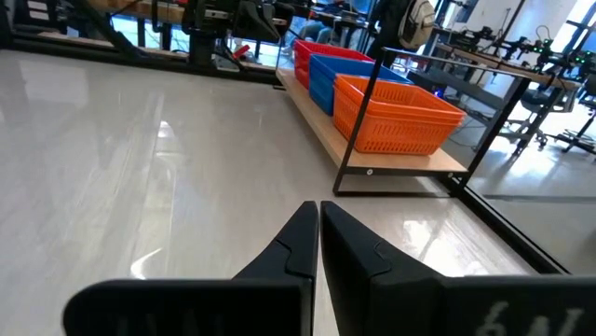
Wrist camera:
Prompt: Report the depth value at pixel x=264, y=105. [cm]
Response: roughly 54.1 cm

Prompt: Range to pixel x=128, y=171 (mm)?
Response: roughly 312 mm

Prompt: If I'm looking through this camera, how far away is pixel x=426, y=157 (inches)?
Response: roughly 16.3 in

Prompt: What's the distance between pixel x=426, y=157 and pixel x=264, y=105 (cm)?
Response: roughly 28.6 cm

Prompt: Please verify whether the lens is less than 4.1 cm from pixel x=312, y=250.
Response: nope

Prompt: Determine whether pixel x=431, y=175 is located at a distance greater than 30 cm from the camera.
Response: yep

